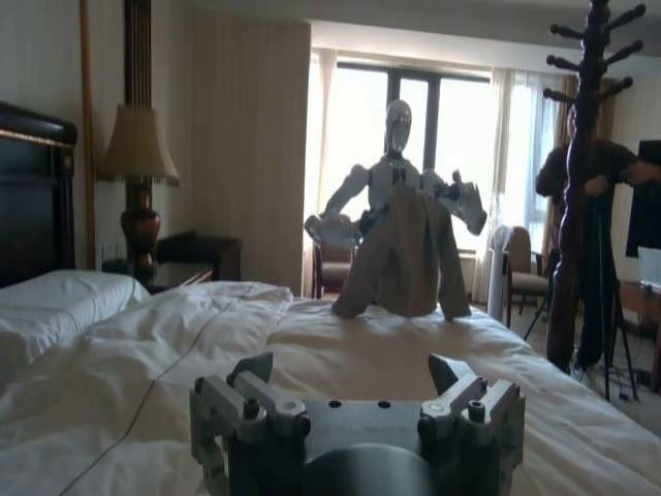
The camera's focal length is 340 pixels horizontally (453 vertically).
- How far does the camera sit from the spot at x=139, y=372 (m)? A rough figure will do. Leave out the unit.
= 0.76
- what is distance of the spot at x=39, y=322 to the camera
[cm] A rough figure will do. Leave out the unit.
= 99
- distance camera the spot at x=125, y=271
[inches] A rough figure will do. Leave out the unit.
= 69
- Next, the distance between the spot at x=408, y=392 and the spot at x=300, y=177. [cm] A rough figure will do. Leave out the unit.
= 273
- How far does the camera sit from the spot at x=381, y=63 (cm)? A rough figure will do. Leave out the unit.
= 449
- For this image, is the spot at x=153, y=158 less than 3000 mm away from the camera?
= yes
